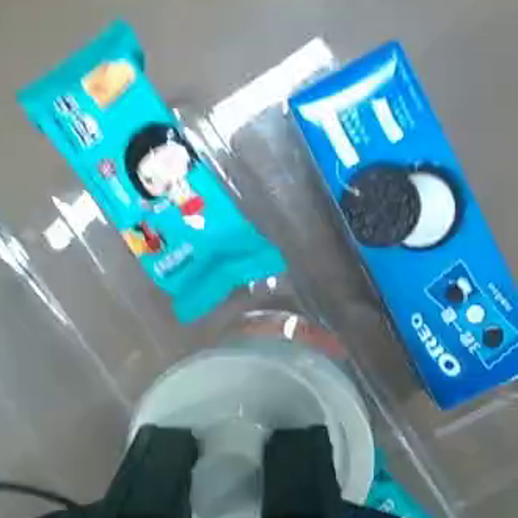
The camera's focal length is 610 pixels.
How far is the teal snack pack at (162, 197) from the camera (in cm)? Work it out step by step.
Actual span ≈ 11.9 cm
Edge pixels: (69, 57), (227, 295)
Span in the image = √((227 - 69)² + (295 - 57)²) = 286 px
Depth = focal length × actual span / span in the image = 610 × 11.9 / 286 = 25.4 cm
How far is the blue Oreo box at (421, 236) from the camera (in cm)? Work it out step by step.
Actual span ≈ 17.3 cm
Edge pixels: (341, 69), (493, 386)
Span in the image = √((493 - 341)² + (386 - 69)²) = 352 px
Depth = focal length × actual span / span in the image = 610 × 17.3 / 352 = 30.0 cm
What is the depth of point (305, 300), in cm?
38.5
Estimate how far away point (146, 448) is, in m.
0.14
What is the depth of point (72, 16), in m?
0.36
